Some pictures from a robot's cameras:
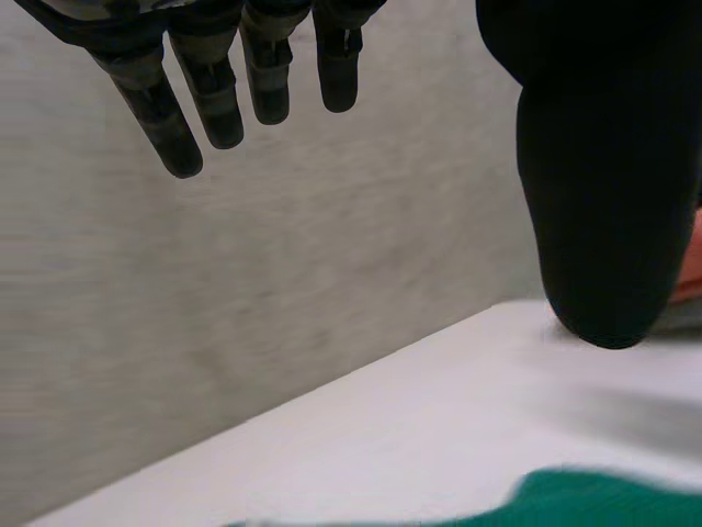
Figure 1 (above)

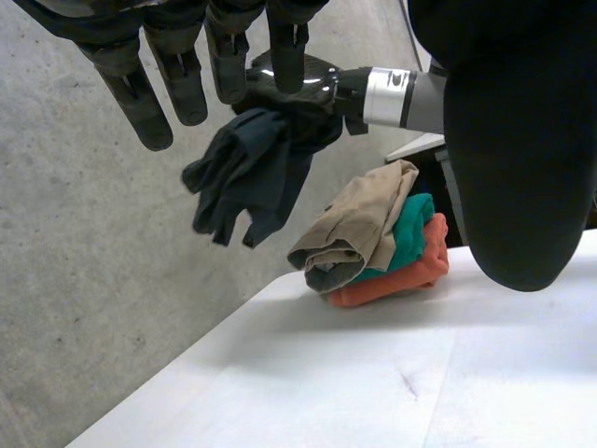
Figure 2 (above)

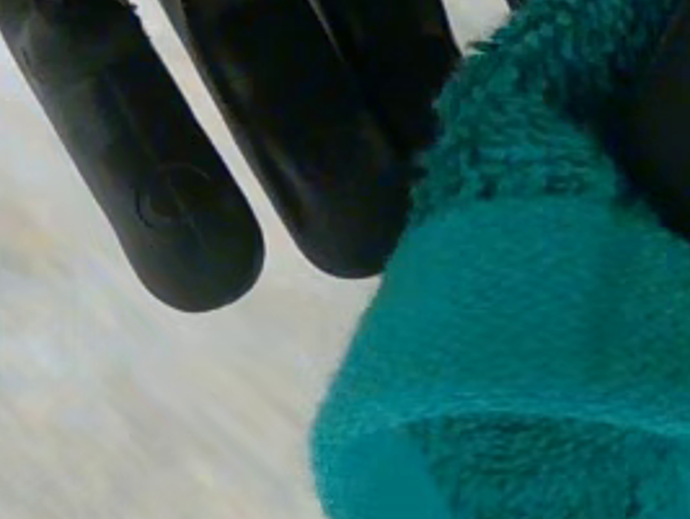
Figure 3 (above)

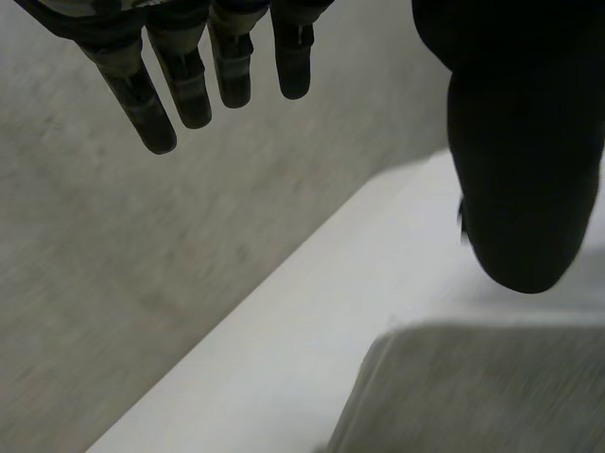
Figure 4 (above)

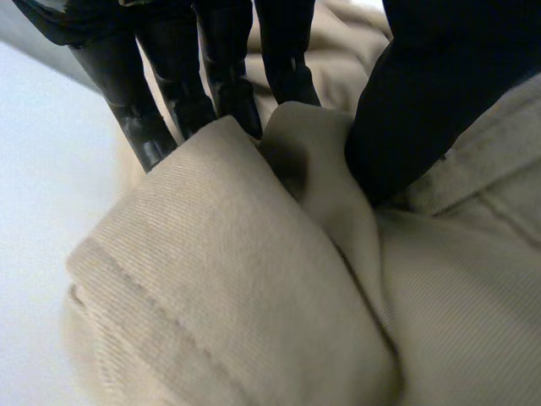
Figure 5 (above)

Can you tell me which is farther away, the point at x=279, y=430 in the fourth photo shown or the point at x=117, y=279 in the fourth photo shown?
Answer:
The point at x=117, y=279 in the fourth photo shown
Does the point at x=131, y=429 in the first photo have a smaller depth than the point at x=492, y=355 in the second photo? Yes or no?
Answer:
No
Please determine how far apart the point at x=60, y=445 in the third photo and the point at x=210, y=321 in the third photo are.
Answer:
113 millimetres
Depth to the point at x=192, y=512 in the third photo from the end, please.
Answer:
622 millimetres
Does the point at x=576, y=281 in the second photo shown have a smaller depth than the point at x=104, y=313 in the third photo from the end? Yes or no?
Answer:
Yes
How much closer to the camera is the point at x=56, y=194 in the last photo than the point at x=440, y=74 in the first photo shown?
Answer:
534 millimetres
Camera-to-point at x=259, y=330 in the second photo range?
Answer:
717 millimetres
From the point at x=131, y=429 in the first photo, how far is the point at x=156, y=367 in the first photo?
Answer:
82 millimetres
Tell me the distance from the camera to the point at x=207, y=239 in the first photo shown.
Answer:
615 millimetres
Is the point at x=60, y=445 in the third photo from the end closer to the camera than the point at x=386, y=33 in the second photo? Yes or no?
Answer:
Yes
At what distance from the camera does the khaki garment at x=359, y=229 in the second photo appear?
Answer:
547 millimetres
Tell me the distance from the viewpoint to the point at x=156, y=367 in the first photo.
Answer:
567 millimetres
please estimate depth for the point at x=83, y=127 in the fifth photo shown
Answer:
425 millimetres
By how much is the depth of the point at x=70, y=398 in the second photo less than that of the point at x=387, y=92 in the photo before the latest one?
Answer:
472 millimetres
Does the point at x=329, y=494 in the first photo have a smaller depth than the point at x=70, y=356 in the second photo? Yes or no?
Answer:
Yes
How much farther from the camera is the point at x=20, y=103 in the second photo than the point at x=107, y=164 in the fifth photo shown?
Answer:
198 millimetres
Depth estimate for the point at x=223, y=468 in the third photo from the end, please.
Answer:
625 millimetres
